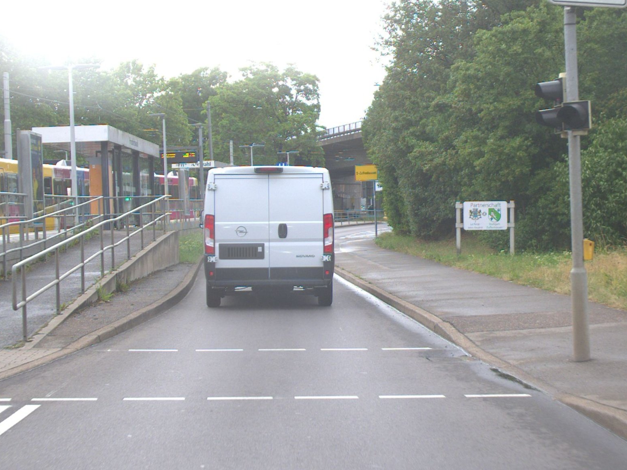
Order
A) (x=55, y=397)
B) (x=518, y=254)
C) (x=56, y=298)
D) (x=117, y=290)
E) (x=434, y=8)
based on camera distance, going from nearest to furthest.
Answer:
(x=55, y=397) < (x=56, y=298) < (x=117, y=290) < (x=518, y=254) < (x=434, y=8)

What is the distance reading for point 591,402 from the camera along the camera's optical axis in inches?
404

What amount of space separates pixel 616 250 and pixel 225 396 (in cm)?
1494

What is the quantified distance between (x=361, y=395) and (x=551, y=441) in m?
2.49

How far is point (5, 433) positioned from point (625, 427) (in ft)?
13.5

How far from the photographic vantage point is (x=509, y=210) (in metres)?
31.9

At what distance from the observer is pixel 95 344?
1514 centimetres

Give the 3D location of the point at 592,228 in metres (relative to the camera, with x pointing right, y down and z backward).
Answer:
(6.32, -0.14, -31.36)

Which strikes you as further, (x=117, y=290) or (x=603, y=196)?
(x=603, y=196)

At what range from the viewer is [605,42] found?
108ft

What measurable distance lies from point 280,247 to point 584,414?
11.0 m

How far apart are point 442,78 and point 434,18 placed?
272 inches

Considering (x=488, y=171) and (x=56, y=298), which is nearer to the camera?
(x=56, y=298)

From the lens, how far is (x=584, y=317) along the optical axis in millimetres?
16776

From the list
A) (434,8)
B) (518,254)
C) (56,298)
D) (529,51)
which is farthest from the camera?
(434,8)

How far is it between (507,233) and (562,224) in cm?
187

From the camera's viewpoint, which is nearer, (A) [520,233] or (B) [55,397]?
(B) [55,397]

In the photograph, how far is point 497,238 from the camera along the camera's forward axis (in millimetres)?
34026

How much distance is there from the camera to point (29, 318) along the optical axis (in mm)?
17432

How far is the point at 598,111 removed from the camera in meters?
33.7

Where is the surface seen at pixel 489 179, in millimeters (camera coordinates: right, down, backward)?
(4238, -1331, -33395)

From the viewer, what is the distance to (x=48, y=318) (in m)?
17.2

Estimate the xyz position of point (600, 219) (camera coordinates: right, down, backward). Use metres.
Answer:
(6.32, -0.34, -30.54)
